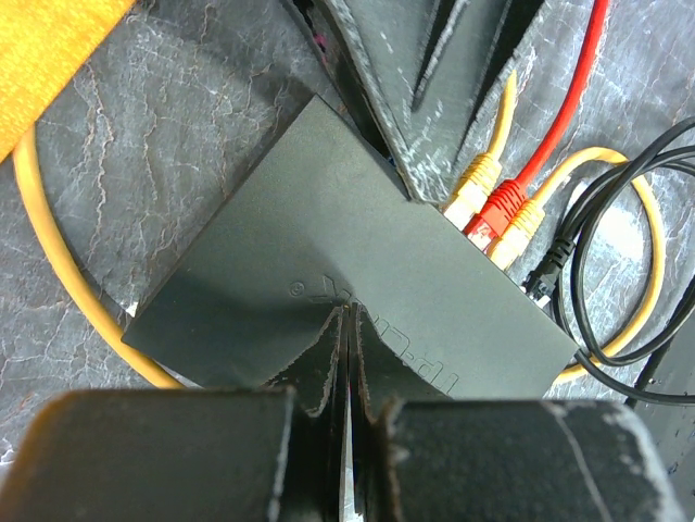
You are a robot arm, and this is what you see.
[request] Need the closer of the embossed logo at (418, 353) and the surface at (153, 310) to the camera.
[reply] The surface at (153, 310).
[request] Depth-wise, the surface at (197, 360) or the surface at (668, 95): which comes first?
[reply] The surface at (197, 360).
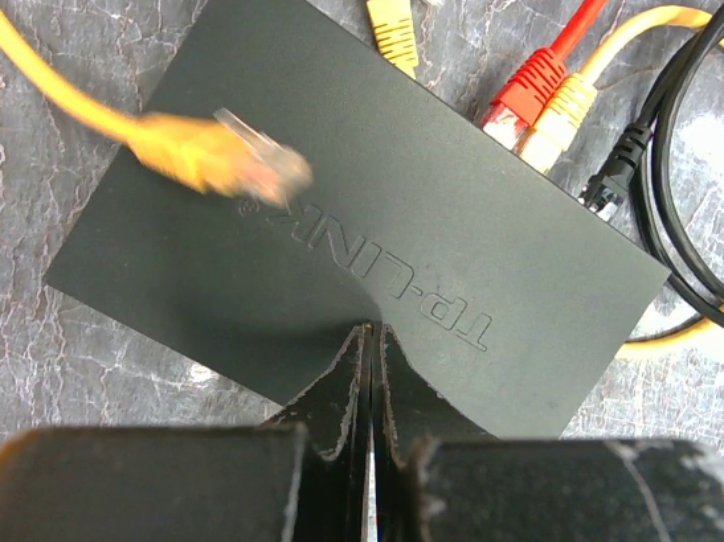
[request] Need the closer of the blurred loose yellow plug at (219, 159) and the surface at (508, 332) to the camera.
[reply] The blurred loose yellow plug at (219, 159).
